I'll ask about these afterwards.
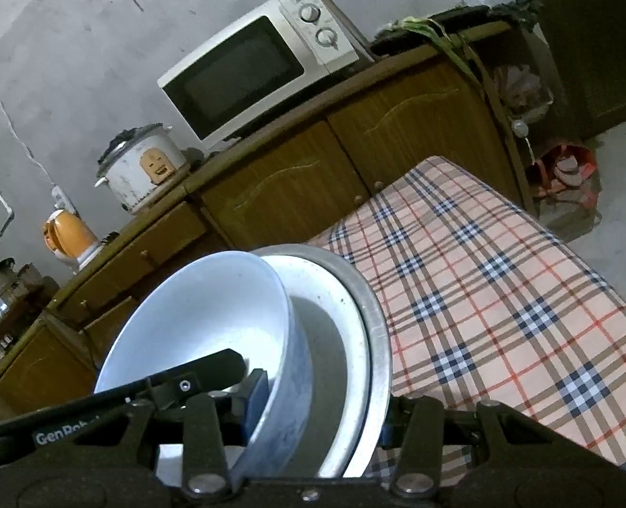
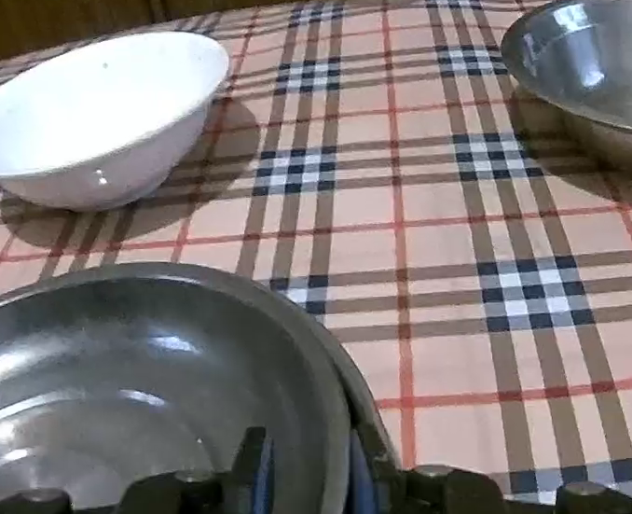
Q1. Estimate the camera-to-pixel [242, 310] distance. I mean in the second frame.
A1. 7.8 inches

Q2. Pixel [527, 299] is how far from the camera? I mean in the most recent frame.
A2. 10.0 inches

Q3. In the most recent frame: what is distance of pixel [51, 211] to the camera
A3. 14.0 inches

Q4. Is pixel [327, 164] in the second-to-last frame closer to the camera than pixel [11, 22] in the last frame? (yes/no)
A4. No

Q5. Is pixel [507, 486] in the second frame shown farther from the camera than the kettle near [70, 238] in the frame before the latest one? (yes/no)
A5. No

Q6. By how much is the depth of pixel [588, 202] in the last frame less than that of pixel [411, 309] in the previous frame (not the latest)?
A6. 5.9 inches

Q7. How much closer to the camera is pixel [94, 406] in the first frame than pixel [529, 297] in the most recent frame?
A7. 5.8 inches

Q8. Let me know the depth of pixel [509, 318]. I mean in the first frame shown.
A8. 13.3 inches

